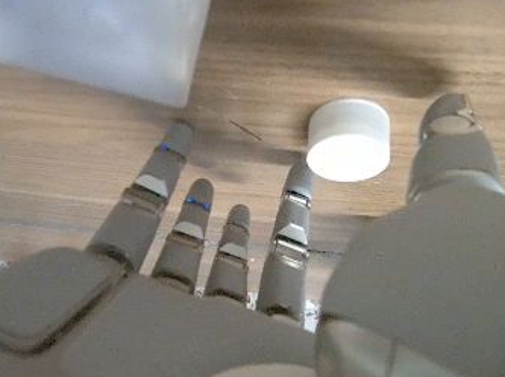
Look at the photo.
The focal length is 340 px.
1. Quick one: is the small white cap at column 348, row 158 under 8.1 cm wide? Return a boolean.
True
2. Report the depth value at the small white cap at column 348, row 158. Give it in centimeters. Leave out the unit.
14.9
